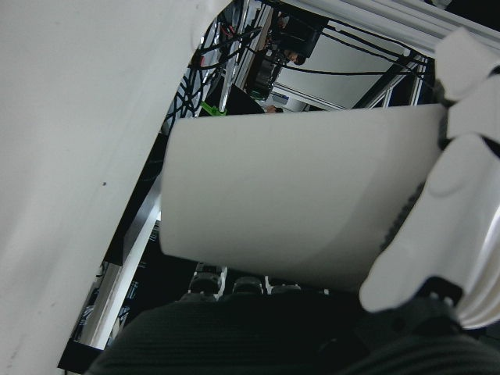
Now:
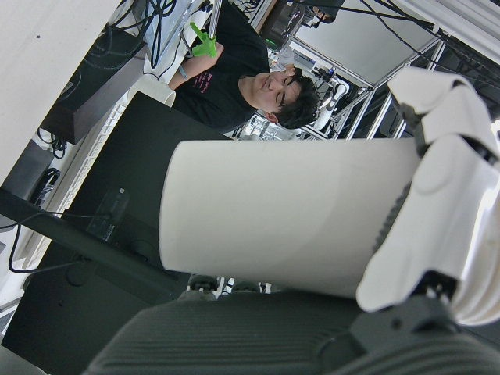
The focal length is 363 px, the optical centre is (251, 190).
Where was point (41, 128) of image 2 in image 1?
hidden
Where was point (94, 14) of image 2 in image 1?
[146, 136]
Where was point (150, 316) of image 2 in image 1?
on the gripper
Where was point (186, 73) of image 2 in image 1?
hidden
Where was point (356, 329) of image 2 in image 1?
on the gripper
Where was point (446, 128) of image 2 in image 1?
moved
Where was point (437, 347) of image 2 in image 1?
on the gripper
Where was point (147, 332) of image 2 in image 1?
on the gripper
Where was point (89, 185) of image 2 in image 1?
[141, 304]
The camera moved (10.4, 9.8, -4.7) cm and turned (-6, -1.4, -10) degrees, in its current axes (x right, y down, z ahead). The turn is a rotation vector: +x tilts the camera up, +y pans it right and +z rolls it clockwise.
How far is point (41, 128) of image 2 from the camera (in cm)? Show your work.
Same point in image 1: hidden, so can't triangulate
Depth by eye: about 60.8 cm
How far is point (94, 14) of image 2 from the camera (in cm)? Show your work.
Same point in image 1: (146, 136)
Lens distortion: small
Without the rotation = (146, 136) rotated by (6, 1.4, 10) degrees = (168, 80)
Shift in x = 168 - 94 = 74 px
Pixels from centre = 168 - 251 = -83 px
Depth = (focal length * move right - pixels from centre * move ahead) / shift = (363 * 10.4 - (-83) * (-4.7)) / 74 = (3775.2 - 390.1) / 74 = 3385.1 / 74 = 45.7 cm
